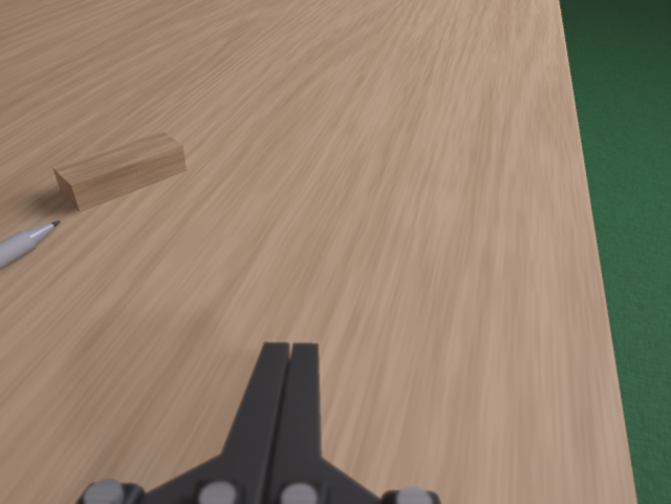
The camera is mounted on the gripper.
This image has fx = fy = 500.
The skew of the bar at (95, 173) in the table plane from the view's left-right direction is 46 deg.
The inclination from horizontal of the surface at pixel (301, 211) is 0 deg.
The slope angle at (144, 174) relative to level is 90 deg.
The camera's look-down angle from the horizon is 41 deg.
